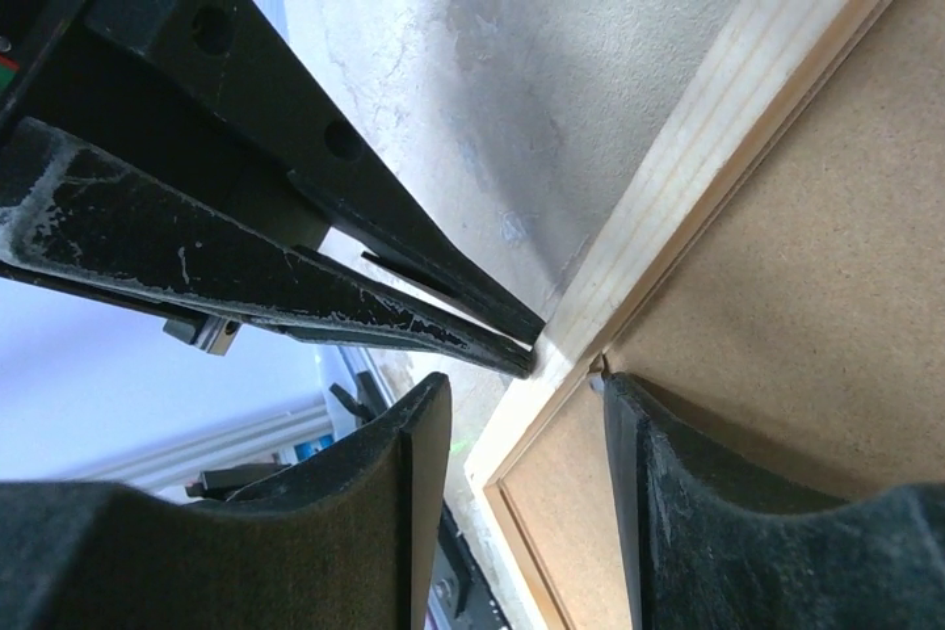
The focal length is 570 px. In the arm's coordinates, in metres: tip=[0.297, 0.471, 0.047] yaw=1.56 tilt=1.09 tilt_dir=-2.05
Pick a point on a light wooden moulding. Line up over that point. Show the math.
Light wooden moulding: at (784, 42)
Spot straight below the gripper: (582, 365)
Gap right in the picture ≈ 0.049 m
Gap up in the picture ≈ 0.082 m
Picture right, in the arm's axes = (cos(yaw), sin(yaw)) = (cos(1.56), sin(1.56)) = (0.011, 1.000)
Picture up, in the arm's axes = (-sin(yaw), cos(yaw)) = (-1.000, 0.011)
Move = gap right × picture right + gap up × picture up = 0.049 × (0.011, 1.000) + 0.082 × (-1.000, 0.011) = (-0.081, 0.050) m
Goal = tip + move = (0.297, 0.471) + (-0.081, 0.050) = (0.216, 0.521) m
Length of the move = √((-0.081)² + 0.050²) = 0.095 m
Lined up before the move (within 0.02 m)? 0.095 ≥ 0.02, so no
